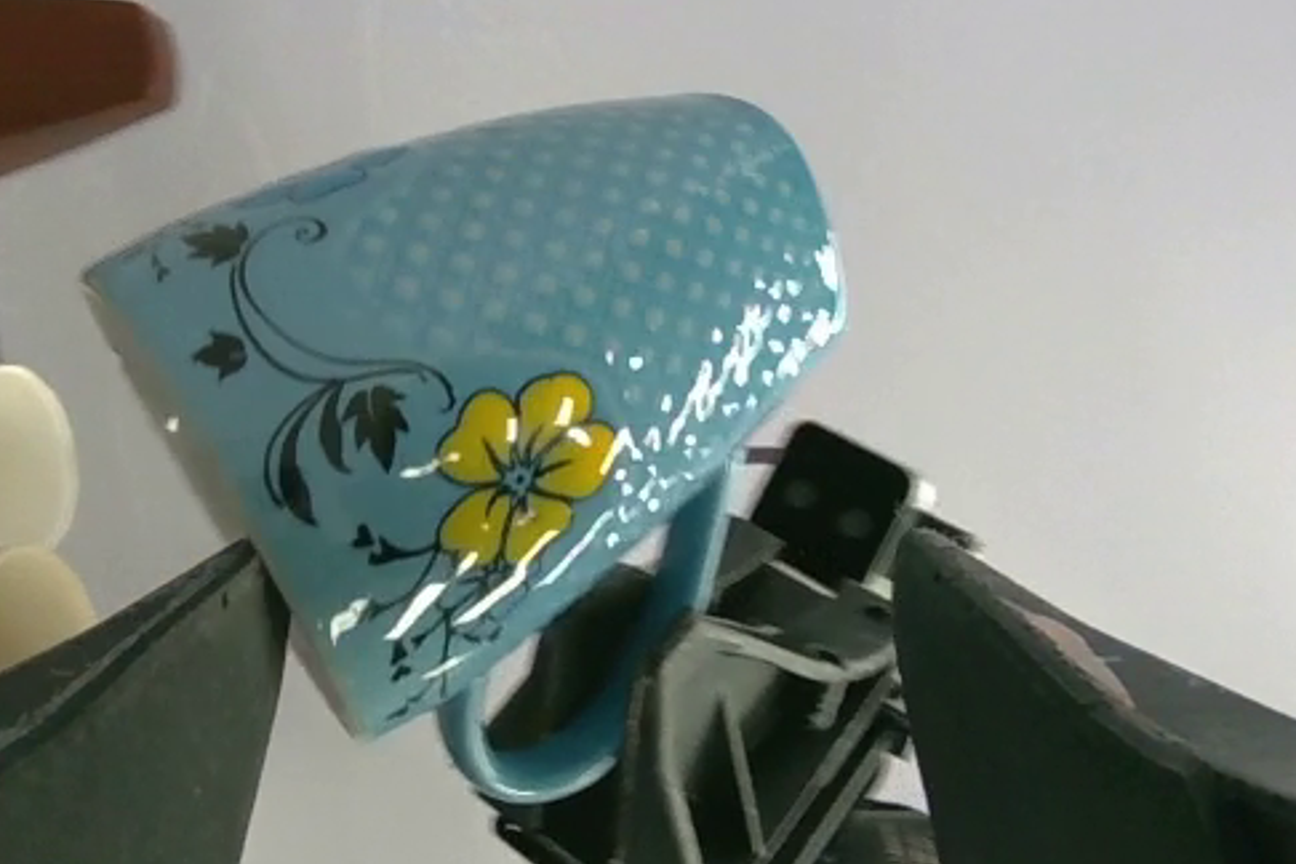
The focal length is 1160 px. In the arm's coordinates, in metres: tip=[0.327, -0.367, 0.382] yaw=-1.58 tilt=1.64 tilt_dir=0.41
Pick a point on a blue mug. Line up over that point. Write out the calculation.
Blue mug: at (518, 358)
Where the gripper would land: (523, 567)
Offset right in the image ≈ -0.026 m
Offset up in the image ≈ 0.006 m
Image right, in the arm's axes = (cos(yaw), sin(yaw)) = (cos(-1.58), sin(-1.58)) = (-0.009, -1.000)
Image up, in the arm's axes = (-sin(yaw), cos(yaw)) = (1.000, -0.009)
Move = offset right × image right + offset up × image up = -0.026 × (-0.009, -1.000) + 0.006 × (1.000, -0.009) = (0.006, 0.026) m
Target = tip + move = (0.327, -0.367) + (0.006, 0.026) = (0.333, -0.341) m
Distance to move = √(0.006² + 0.026²) = 0.027 m
Already lined up (within 0.02 m)? 0.027 ≥ 0.02, so no
